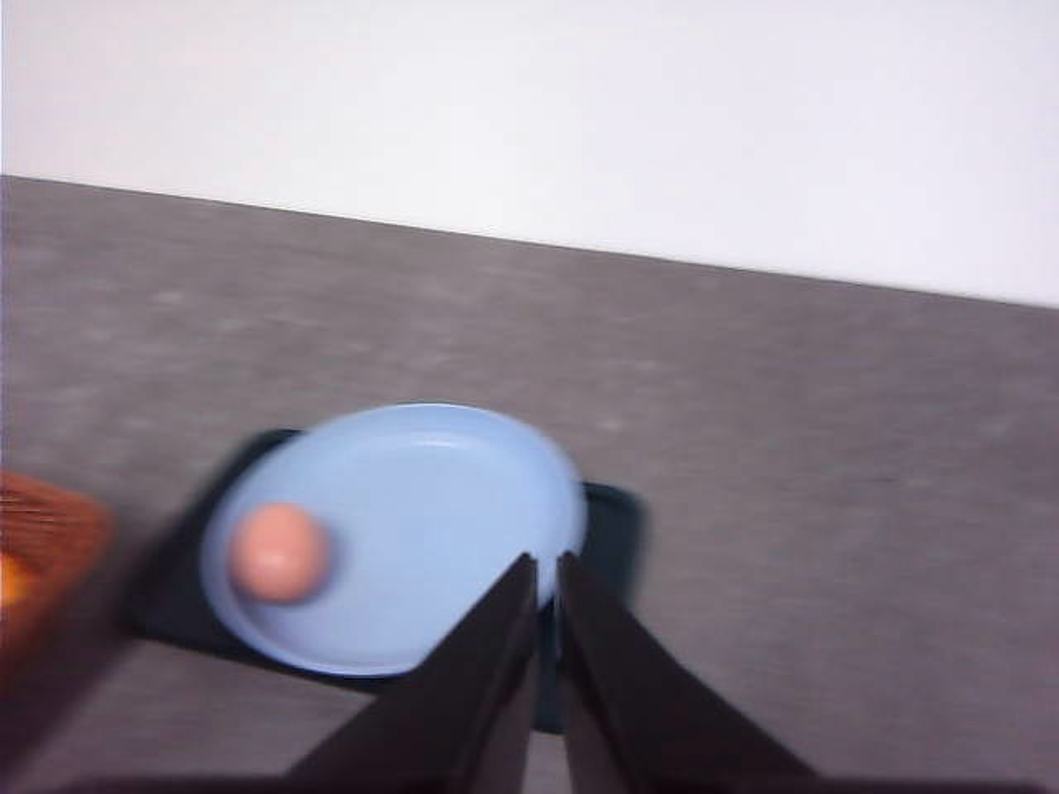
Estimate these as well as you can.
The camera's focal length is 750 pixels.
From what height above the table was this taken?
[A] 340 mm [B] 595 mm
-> A
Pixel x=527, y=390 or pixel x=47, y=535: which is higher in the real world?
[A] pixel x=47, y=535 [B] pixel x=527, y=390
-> A
